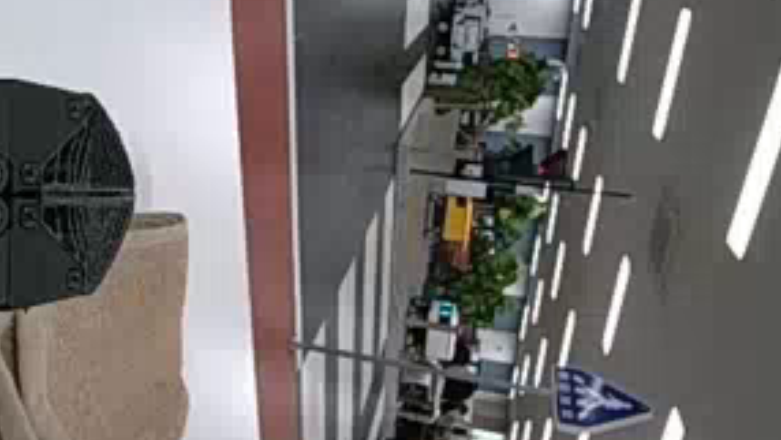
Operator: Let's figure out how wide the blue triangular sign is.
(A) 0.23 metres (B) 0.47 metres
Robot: B
